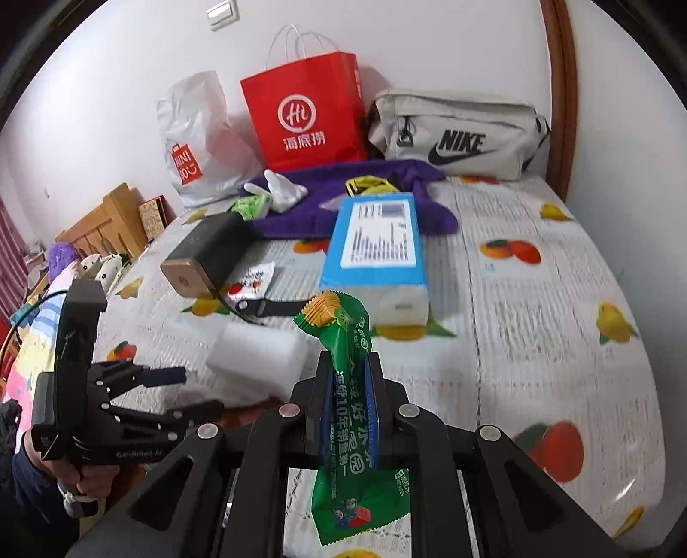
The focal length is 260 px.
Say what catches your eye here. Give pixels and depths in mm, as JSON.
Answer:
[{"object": "green foil snack packet", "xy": [348, 412], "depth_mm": 97}, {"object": "fruit-print tablecloth", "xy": [537, 344], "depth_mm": 195}]

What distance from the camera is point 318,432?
68 mm

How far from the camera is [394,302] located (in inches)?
8.57

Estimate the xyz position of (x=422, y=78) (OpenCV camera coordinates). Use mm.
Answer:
(166, -486, 438)

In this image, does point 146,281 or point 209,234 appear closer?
point 209,234

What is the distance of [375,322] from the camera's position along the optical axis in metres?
0.241

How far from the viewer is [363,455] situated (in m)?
0.087

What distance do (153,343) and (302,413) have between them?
315 millimetres

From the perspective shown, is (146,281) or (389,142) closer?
(146,281)

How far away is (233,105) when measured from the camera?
20.86 inches

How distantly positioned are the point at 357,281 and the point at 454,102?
43.5 cm

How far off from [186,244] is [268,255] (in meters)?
0.122

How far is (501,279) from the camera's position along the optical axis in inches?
10.17

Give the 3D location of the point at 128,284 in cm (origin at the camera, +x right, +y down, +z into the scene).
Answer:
(-44.9, -1.6, 39.8)

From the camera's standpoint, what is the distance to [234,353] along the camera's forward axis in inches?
8.40

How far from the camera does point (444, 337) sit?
0.732ft

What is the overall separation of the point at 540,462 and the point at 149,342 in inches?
17.39

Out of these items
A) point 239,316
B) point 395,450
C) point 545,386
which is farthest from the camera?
point 239,316
